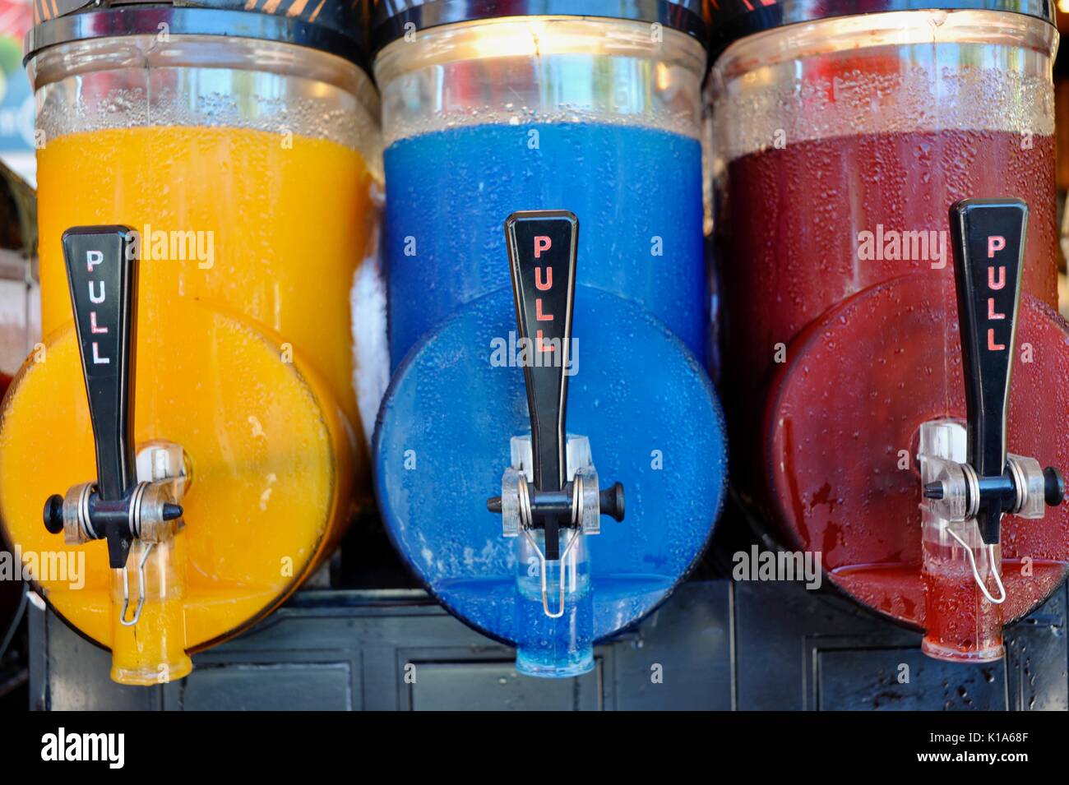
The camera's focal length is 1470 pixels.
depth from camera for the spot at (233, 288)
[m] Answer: approximately 0.765 m
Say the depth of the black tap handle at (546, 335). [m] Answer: approximately 0.654 m
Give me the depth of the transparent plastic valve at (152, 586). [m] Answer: approximately 0.693 m
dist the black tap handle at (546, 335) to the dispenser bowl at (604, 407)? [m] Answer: approximately 0.074 m
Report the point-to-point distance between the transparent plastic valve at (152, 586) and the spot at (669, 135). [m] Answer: approximately 0.354 m
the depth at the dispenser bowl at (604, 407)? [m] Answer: approximately 0.715 m
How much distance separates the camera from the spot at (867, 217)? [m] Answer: approximately 0.764 m
